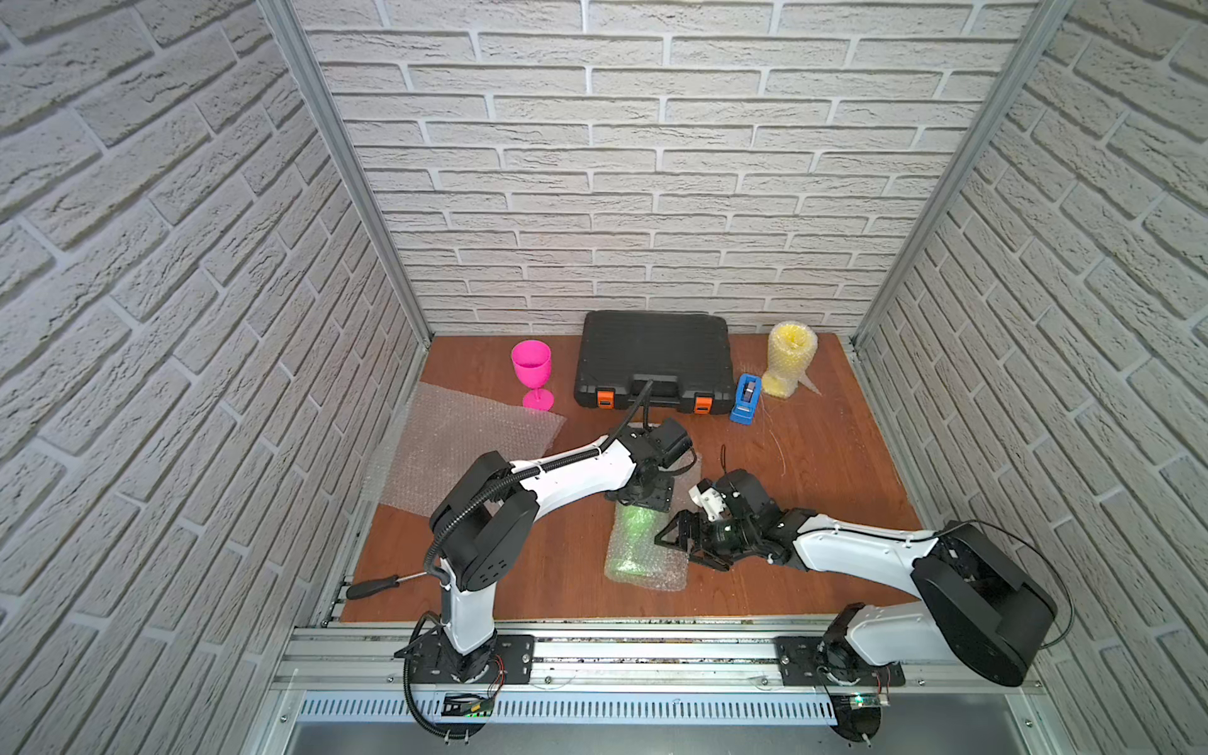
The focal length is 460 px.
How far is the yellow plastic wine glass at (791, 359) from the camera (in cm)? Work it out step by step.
Opposite edges: (786, 398), (796, 320)
Physical span: about 18.7 cm
Span in pixels = sqrt((796 - 786)^2 + (398 - 320)^2) = 79 px
Depth = focal length * physical span / span in pixels = 460 * 18.7 / 79 = 108.9 cm
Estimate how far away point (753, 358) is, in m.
1.186
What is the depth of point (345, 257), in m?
0.910
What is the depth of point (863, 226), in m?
1.019
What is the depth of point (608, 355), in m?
1.132
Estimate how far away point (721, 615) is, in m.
0.811
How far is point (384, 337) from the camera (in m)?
1.069
